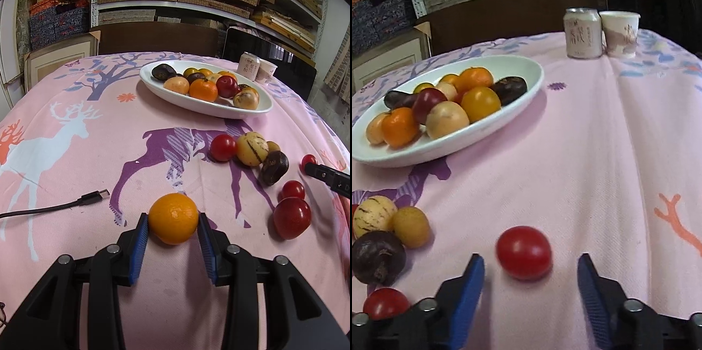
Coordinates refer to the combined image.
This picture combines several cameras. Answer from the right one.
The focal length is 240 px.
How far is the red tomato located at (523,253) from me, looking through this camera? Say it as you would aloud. Twelve centimetres
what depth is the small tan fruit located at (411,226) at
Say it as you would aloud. Fourteen centimetres
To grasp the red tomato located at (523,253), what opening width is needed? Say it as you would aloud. Three centimetres
